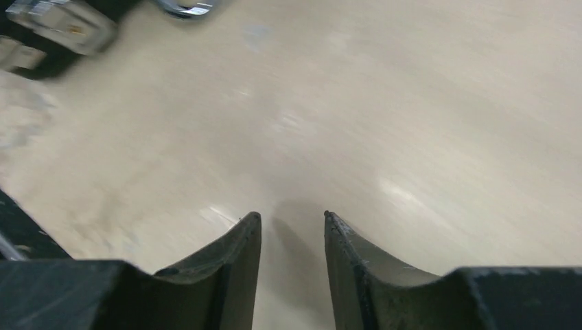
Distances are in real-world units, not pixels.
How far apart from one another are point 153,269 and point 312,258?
96 mm

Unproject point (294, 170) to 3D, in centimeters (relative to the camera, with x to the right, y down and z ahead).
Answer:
(-0.1, 0.0, 16.4)

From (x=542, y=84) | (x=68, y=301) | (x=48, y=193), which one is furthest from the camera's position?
(x=48, y=193)

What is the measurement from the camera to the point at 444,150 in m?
0.152

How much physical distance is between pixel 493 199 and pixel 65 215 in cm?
24.9

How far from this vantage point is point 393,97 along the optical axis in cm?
15.7

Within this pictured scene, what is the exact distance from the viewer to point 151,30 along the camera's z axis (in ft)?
0.601

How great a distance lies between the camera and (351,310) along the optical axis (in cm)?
8.0

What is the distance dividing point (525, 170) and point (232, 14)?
0.585 feet

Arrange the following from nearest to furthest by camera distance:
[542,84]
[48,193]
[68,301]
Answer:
[68,301] → [542,84] → [48,193]

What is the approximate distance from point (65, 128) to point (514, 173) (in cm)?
26.2

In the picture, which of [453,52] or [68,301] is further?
[453,52]

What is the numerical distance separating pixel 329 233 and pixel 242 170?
67 mm

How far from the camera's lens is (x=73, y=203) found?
18.7 cm

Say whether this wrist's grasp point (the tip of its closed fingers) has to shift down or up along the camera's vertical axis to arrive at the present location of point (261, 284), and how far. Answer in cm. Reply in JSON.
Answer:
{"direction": "down", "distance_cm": 3.8}

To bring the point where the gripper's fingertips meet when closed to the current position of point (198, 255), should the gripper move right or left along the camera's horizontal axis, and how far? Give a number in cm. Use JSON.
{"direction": "left", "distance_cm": 2.7}

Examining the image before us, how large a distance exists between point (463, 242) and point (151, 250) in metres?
0.173

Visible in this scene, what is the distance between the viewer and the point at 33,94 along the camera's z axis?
19.6 centimetres

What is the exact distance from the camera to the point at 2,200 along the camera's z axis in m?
0.197

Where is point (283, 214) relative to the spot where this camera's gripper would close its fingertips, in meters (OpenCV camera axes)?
(-0.006, -0.002, 0.016)

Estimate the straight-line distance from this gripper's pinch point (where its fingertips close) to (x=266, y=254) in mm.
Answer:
30

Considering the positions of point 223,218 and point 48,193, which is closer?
point 223,218

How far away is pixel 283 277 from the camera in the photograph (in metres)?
0.162

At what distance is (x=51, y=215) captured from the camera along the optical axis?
0.622 ft

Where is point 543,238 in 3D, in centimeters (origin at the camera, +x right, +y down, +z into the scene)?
(11.9, 3.4, 14.2)

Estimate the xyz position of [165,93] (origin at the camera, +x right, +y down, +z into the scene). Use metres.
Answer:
(-0.079, -0.046, 0.179)
